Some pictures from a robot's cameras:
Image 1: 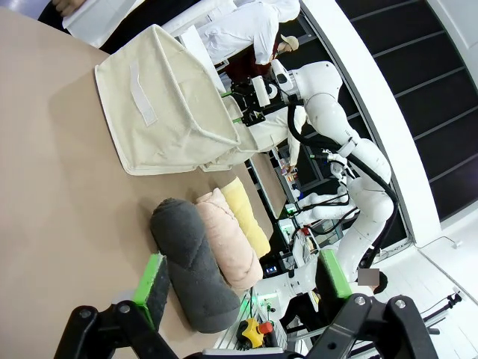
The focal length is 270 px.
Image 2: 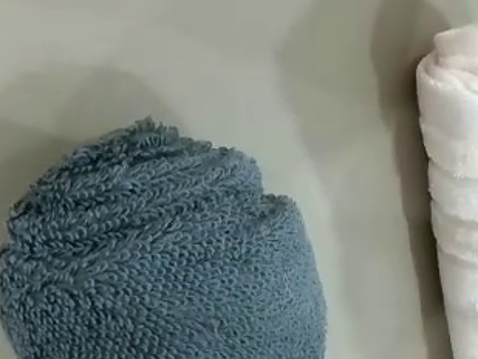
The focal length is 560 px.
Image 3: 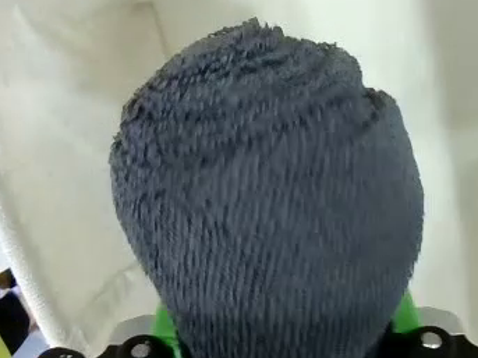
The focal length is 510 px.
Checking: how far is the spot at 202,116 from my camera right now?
The camera is 10 centimeters from the spot at 202,116.
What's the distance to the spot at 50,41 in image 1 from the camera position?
Maybe 30 centimeters.
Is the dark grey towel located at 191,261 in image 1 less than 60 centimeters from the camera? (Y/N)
Y.
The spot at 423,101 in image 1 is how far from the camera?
Depth: 346 centimeters.
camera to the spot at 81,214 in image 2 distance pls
I'd estimate 10 centimeters.
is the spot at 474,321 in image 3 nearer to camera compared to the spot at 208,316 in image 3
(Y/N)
N.
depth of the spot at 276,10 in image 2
The camera is 18 centimeters from the spot at 276,10 in image 2.
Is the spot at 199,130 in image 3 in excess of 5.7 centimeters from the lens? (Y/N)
Y.
